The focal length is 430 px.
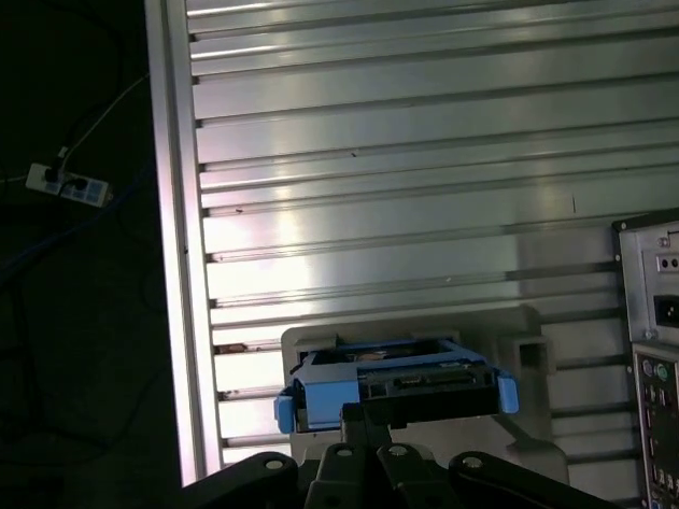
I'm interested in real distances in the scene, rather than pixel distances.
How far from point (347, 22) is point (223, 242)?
0.737ft

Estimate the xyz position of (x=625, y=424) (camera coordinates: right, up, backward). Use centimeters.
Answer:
(24.1, -14.3, -35.4)

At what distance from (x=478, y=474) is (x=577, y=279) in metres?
0.310

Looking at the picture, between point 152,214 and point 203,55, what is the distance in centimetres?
92.4

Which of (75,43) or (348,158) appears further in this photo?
(75,43)

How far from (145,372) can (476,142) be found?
1131 mm

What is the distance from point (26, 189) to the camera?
1217 mm

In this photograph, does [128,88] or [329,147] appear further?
[128,88]

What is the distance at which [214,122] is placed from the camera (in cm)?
38.1

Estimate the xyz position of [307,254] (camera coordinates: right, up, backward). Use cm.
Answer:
(-2.8, 0.0, -37.0)

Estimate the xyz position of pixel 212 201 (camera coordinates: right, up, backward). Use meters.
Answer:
(-0.111, 0.046, -0.374)

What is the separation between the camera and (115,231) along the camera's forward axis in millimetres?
1205

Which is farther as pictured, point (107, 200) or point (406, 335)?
point (107, 200)

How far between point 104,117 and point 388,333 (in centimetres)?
122.1

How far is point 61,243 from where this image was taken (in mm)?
1204

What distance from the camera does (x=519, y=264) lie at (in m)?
0.364

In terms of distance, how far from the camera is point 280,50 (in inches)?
14.99

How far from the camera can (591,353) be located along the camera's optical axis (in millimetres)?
358

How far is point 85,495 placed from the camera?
1171mm

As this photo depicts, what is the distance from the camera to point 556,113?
1.215ft

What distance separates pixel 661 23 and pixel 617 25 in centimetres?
3.7
